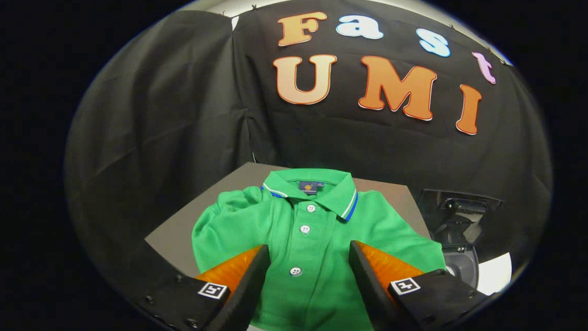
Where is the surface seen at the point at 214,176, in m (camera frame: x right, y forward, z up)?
(-0.436, 0.834, -0.062)

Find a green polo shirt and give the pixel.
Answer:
(309, 241)

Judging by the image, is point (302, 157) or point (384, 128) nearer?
point (384, 128)

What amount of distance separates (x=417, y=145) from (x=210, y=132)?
1055 millimetres

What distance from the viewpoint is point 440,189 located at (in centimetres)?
69.8

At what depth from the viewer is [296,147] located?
933mm

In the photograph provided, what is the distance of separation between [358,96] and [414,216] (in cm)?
67.9

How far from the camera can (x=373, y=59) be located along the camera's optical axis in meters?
0.57

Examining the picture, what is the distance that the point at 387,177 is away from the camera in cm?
81.2

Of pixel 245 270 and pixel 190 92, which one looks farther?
pixel 190 92

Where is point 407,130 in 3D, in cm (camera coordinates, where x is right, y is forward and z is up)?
(55.5, 67.3, 20.9)

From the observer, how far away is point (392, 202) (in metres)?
0.28

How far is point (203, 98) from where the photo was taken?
2.184 ft

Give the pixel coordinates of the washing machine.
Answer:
(460,220)

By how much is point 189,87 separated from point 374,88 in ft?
2.85

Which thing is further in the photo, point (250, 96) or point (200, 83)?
point (250, 96)

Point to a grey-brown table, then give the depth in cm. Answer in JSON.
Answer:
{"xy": [180, 230], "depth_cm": 23.8}

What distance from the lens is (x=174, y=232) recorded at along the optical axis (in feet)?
0.75

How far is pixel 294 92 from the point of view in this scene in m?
0.79

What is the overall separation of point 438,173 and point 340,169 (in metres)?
0.60
